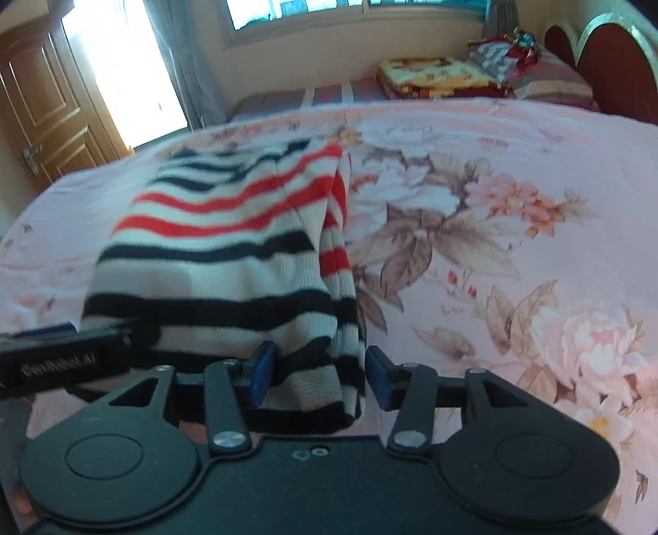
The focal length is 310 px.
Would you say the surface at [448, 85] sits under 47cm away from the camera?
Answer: no
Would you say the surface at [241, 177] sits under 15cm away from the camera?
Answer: no
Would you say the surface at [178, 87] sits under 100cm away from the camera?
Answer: no
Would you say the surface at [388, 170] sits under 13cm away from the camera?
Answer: no
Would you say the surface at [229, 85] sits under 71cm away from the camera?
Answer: no
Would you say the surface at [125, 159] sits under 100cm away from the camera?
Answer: yes
